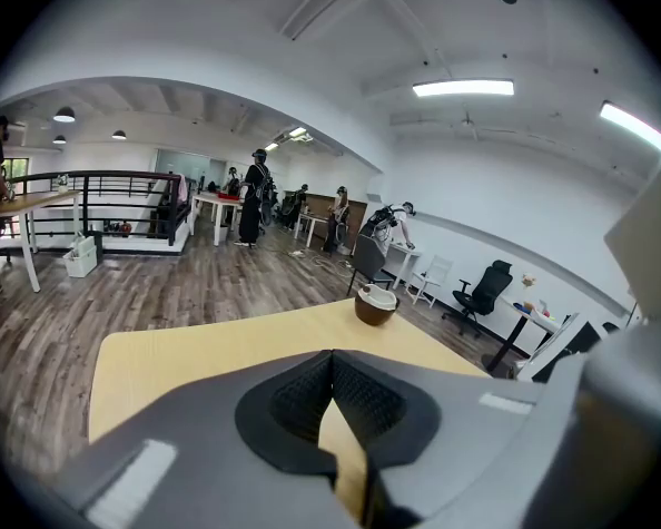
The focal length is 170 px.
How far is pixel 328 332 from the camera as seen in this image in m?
0.301

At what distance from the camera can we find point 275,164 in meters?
5.110

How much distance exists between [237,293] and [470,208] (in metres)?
3.689

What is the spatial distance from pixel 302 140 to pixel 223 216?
3206mm

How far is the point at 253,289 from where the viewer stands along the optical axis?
1.677 meters

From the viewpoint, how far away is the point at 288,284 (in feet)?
6.604

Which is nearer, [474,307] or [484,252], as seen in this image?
[474,307]

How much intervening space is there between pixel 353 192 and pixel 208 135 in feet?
16.620

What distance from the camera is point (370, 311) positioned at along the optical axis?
0.355 meters

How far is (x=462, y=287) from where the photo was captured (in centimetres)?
257.5

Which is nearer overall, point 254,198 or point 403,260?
point 254,198

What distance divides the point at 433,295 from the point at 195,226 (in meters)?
5.283

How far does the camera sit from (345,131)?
2579 mm

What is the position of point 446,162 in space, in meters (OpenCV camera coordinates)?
(2.237, -2.000, 2.583)

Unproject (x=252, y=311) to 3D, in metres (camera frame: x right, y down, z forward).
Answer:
(-0.676, 0.400, 1.341)

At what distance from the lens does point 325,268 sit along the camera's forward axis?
2.991m

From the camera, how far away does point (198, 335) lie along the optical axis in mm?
193

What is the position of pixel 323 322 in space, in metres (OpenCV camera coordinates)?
(-0.015, 0.116, 0.324)

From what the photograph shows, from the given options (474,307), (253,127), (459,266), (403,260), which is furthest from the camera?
(253,127)

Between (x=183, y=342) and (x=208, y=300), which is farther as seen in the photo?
(x=208, y=300)

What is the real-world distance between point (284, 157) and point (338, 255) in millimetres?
4016

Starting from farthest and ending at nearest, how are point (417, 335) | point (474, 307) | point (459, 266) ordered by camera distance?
point (459, 266), point (474, 307), point (417, 335)

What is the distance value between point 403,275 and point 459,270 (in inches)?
45.01
